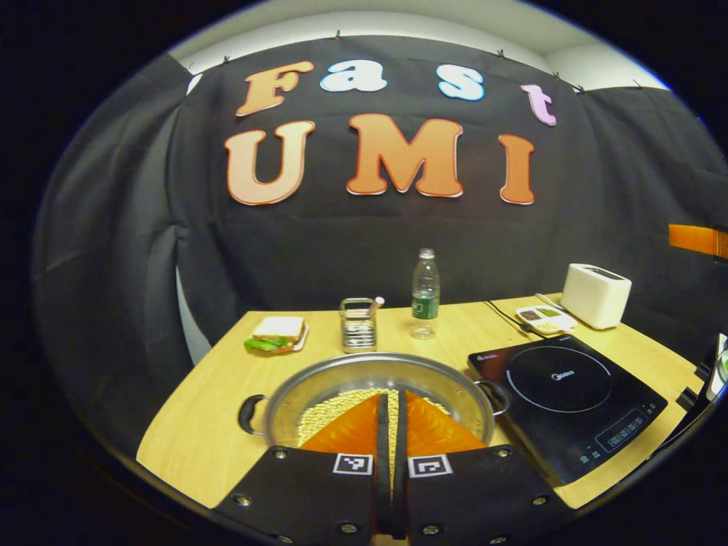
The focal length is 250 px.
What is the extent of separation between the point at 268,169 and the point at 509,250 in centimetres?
89.5

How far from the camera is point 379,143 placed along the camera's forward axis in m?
0.663

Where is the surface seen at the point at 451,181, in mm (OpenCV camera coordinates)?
(277, -341, 700)

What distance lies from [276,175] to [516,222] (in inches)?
33.22

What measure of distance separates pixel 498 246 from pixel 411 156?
462 mm

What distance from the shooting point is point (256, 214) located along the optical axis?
2.403ft

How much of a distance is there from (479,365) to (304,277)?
2.051 feet

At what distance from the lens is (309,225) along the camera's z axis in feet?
2.457

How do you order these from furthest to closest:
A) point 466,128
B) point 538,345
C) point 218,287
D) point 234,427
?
point 218,287
point 466,128
point 538,345
point 234,427

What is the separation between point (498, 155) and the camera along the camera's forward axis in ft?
2.154

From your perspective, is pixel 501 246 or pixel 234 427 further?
pixel 501 246

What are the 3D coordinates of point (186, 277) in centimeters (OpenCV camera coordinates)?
(-64.9, 1.3, 71.1)

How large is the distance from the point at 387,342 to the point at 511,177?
74.6 cm

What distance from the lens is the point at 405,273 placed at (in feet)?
2.632

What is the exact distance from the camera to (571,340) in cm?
34.2

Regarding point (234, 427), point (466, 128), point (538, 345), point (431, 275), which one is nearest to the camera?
point (234, 427)

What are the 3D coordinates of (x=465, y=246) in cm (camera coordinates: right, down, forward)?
(34.0, -10.2, 76.4)

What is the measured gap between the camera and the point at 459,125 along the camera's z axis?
630mm

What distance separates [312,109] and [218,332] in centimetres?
97.3

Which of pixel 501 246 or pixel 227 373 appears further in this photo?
pixel 501 246

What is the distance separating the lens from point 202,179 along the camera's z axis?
677 mm

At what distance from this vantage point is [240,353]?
479 millimetres

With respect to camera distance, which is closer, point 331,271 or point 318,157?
point 318,157
